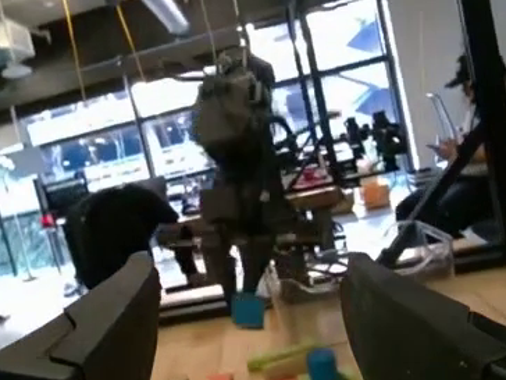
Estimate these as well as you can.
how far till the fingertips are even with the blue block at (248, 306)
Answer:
29.7 cm.
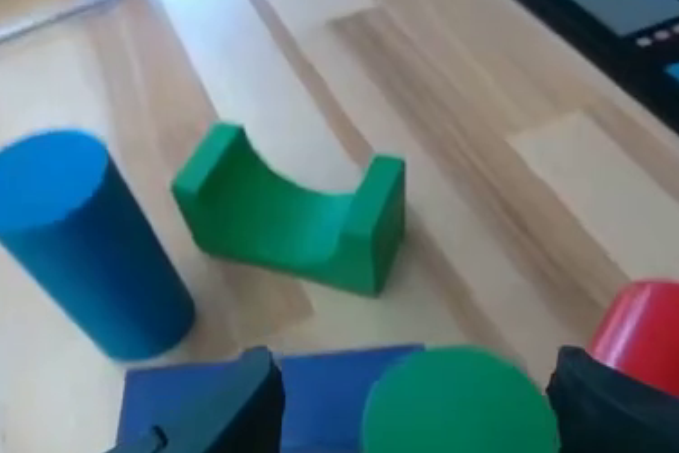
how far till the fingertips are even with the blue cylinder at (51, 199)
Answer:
1.9 cm.
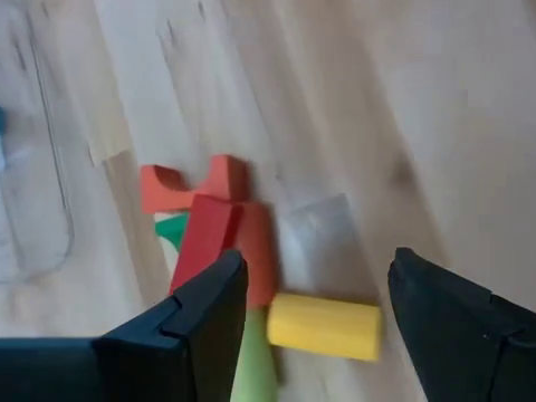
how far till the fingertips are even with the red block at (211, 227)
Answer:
8.4 cm.
